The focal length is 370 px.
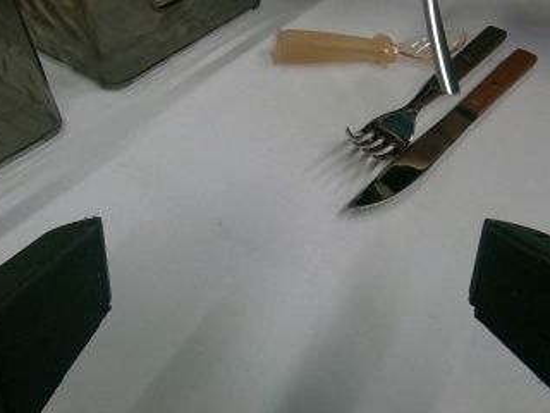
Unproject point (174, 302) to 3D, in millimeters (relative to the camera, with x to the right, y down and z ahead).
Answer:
(-37, 35, 135)

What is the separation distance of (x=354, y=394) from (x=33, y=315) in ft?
0.337

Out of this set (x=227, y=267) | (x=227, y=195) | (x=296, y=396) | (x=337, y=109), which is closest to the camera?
(x=296, y=396)

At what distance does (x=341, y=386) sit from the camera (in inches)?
4.95

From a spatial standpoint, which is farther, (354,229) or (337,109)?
(337,109)

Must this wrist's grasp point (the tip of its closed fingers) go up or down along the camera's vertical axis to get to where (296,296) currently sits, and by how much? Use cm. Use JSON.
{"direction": "down", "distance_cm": 2.7}

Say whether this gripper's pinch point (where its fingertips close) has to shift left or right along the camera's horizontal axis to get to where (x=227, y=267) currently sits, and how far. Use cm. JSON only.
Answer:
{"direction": "left", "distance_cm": 2.2}

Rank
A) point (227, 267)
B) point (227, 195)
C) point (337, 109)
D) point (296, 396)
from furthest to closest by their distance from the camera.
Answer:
point (337, 109) → point (227, 195) → point (227, 267) → point (296, 396)

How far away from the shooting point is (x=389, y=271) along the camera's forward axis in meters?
0.155

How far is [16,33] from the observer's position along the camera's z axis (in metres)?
0.137

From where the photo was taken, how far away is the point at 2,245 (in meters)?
0.139

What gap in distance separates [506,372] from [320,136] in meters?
0.129

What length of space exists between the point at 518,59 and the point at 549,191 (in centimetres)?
10.4

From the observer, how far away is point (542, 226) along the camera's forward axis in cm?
18.2

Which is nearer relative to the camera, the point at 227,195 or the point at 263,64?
the point at 227,195

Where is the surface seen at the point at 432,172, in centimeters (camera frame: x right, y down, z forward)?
(8.0, -1.7, 19.4)

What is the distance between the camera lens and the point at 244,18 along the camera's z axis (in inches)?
10.49

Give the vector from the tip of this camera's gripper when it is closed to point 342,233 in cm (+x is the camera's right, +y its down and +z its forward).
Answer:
(2.6, 0.4, 5.0)

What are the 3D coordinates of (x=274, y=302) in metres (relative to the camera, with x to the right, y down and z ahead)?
(-0.001, 0.036, 0.140)

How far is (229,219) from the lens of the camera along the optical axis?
160 millimetres

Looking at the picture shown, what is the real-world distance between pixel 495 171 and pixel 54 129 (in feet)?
0.738

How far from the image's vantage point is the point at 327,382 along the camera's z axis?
12.6cm

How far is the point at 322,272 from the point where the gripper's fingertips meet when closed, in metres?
0.044

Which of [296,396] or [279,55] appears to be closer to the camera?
[296,396]

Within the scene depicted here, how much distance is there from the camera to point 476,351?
140 mm

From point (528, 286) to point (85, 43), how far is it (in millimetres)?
206
